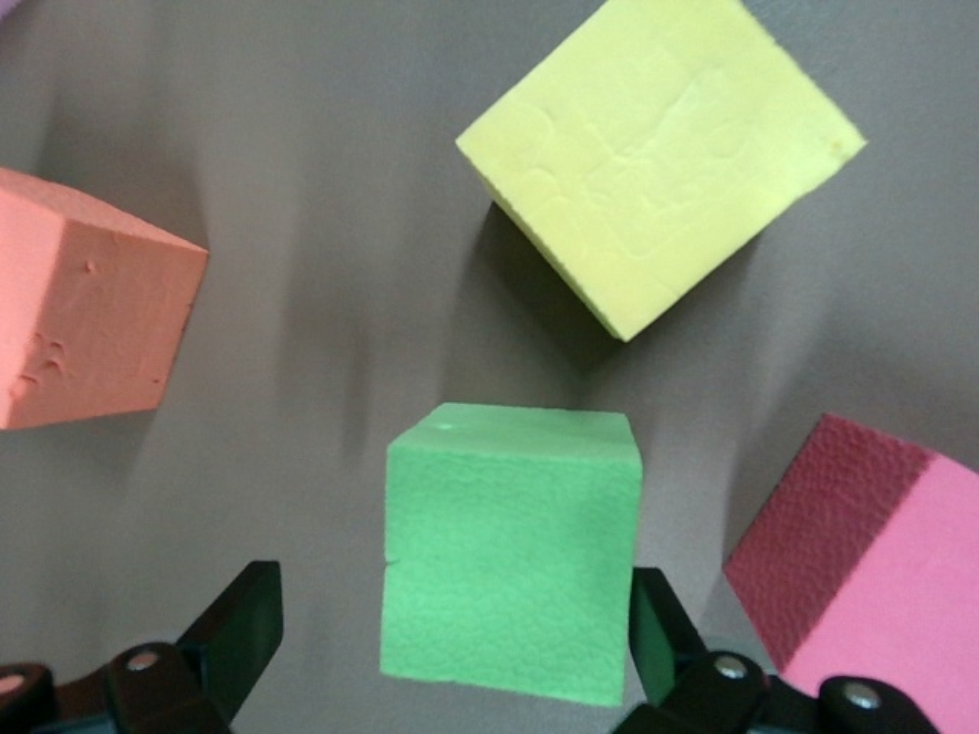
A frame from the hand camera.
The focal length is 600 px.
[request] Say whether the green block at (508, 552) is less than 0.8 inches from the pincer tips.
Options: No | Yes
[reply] No
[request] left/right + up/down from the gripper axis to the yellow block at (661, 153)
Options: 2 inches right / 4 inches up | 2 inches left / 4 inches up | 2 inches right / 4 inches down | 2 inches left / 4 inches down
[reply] 2 inches right / 4 inches up
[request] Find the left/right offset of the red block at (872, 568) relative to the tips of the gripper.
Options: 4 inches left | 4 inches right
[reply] 4 inches right
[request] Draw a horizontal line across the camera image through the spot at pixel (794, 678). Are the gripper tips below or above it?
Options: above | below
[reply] above
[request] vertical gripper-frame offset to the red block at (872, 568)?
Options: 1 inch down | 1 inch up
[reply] 1 inch up
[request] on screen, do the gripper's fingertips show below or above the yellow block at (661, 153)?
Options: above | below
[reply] below
